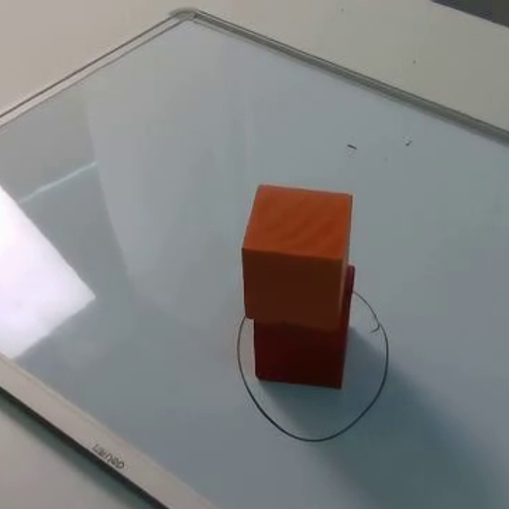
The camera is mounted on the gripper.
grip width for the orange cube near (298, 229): 4.9 centimetres
